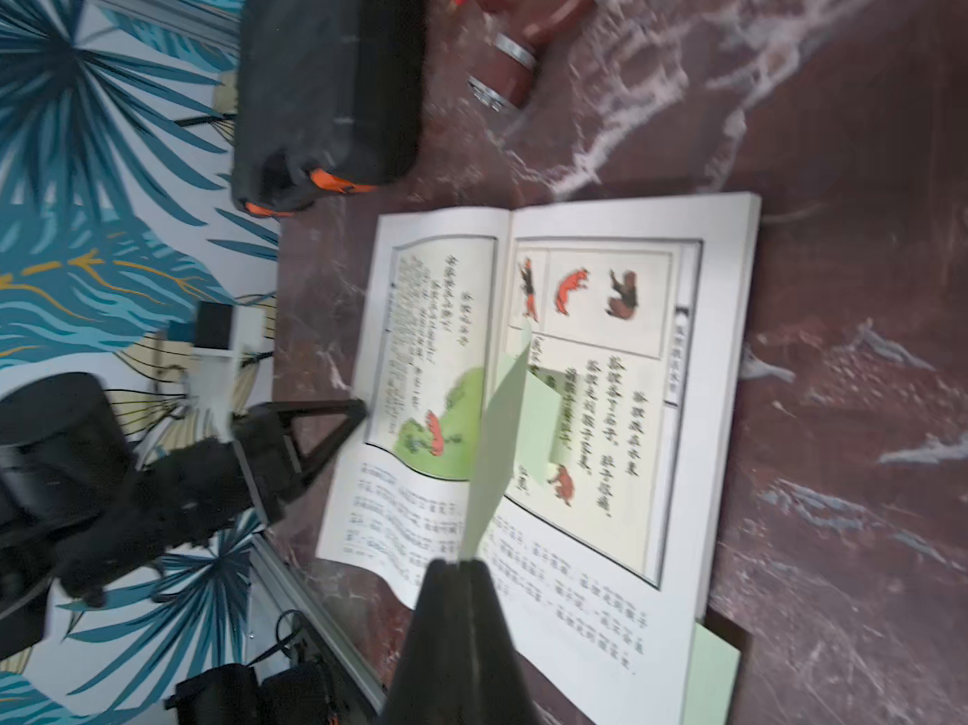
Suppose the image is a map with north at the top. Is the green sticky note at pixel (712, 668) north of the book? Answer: no
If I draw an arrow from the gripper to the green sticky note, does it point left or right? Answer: right
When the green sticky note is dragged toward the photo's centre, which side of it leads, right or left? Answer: left
